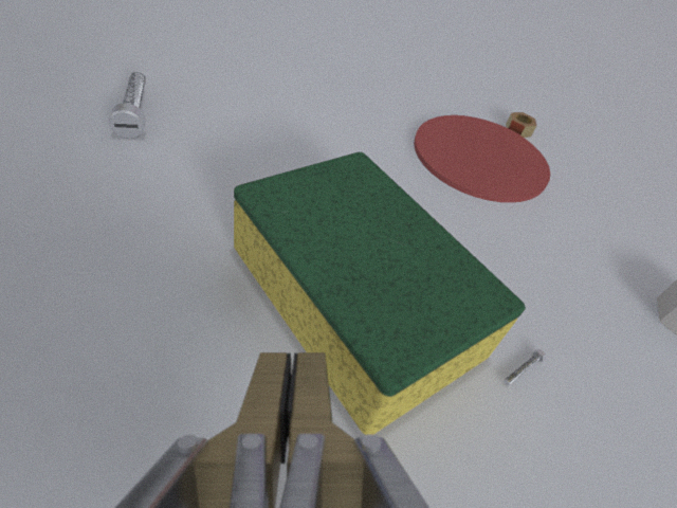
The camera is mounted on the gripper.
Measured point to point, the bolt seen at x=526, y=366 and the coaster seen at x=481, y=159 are 6 inches apart.
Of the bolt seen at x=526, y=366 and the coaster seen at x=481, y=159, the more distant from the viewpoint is the coaster.
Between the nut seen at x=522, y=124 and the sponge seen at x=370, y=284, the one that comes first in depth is the sponge.
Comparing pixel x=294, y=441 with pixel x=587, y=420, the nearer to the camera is pixel x=294, y=441.
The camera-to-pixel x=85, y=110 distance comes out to 11 inches.
